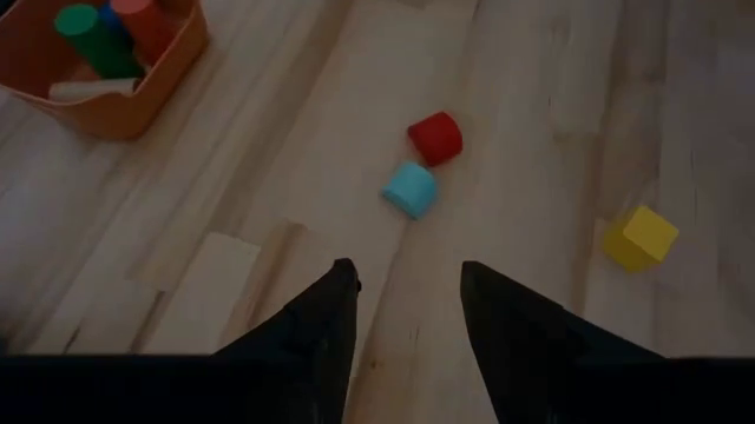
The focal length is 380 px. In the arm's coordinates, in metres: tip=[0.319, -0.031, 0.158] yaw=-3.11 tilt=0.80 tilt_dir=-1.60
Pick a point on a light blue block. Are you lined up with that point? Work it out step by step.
Light blue block: pixel (409, 192)
Where the gripper would land if it went straight down: (382, 347)
Error right in the image ≈ 0.018 m
Error up in the image ≈ 0.104 m
Image right, in the arm's axes = (cos(yaw), sin(yaw)) = (cos(-3.11), sin(-3.11)) = (-1.000, -0.032)
Image up, in the arm's axes = (-sin(yaw), cos(yaw)) = (0.032, -1.000)
Move = error right × image right + error up × image up = 0.018 × (-1.000, -0.032) + 0.104 × (0.032, -1.000) = (-0.015, -0.105) m
Goal = tip + move = (0.319, -0.031) + (-0.015, -0.105) = (0.304, -0.136) m
Distance to move = √((-0.015)² + (-0.105)²) = 0.106 m
Lined up (within 0.02 m)? 0.106 ≥ 0.02, so no
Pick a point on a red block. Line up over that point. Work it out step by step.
Red block: pixel (433, 133)
Where the gripper would land if it went straight down: (382, 347)
Error right in the image ≈ 0.038 m
Error up in the image ≈ 0.154 m
Image right, in the arm's axes = (cos(yaw), sin(yaw)) = (cos(-3.11), sin(-3.11)) = (-1.000, -0.032)
Image up, in the arm's axes = (-sin(yaw), cos(yaw)) = (0.032, -1.000)
Move = error right × image right + error up × image up = 0.038 × (-1.000, -0.032) + 0.154 × (0.032, -1.000) = (-0.033, -0.155) m
Goal = tip + move = (0.319, -0.031) + (-0.033, -0.155) = (0.286, -0.186) m
Distance to move = √((-0.033)² + (-0.155)²) = 0.158 m
Lined up before moving (within 0.02 m)? 0.158 ≥ 0.02, so no
